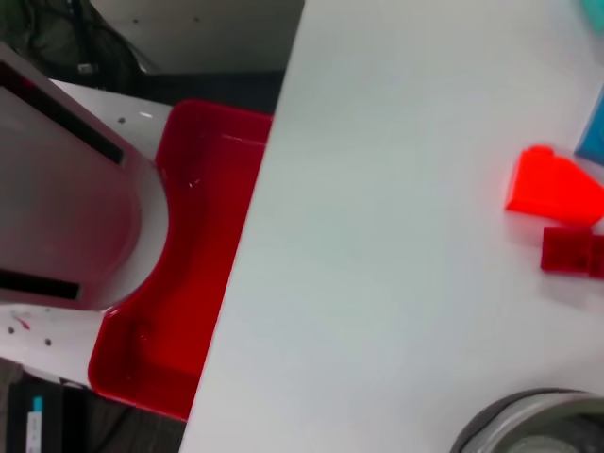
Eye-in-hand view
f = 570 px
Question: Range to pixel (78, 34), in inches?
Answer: 38

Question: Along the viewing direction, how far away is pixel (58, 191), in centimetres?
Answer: 51

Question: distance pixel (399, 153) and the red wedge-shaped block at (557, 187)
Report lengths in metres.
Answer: 0.06

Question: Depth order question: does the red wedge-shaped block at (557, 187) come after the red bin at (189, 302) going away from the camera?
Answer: no

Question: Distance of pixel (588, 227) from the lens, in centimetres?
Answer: 21

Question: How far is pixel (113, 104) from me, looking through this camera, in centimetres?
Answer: 80

